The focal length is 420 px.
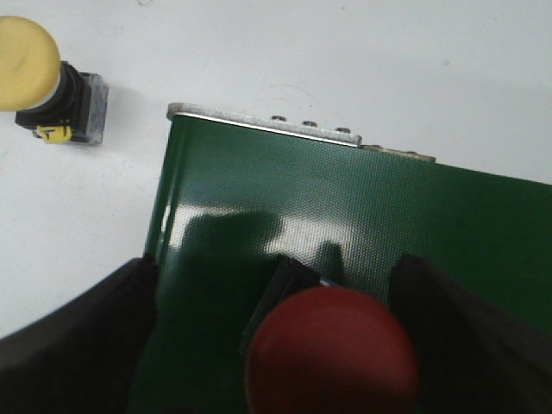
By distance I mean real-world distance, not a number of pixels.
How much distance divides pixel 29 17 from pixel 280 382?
24.9 cm

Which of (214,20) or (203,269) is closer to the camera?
(203,269)

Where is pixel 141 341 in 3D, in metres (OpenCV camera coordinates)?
(-0.034, 0.039, 0.108)

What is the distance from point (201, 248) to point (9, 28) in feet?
0.372

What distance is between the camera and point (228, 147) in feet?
0.562

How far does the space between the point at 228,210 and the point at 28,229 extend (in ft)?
0.426

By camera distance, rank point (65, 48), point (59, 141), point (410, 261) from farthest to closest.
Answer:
point (65, 48) → point (59, 141) → point (410, 261)

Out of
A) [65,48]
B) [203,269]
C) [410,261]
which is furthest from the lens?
[65,48]

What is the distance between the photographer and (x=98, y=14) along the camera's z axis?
246 mm

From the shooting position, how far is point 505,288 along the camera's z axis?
6.83 inches

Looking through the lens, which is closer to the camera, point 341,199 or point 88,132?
point 341,199

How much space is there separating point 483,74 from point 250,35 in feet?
0.468

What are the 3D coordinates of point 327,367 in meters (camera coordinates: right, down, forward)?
(0.011, 0.039, 0.091)

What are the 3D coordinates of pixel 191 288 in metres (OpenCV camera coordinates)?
(-0.033, 0.039, 0.165)

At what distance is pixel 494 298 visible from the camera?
0.173m

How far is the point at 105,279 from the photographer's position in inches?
3.93

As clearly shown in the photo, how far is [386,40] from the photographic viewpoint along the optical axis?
10.10 inches

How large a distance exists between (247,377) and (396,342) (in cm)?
3.4

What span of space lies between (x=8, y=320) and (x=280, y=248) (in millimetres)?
159

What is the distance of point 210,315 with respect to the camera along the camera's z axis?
0.165 metres

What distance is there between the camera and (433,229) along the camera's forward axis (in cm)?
17.4

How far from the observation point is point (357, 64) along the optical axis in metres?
0.254

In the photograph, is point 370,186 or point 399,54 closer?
point 370,186
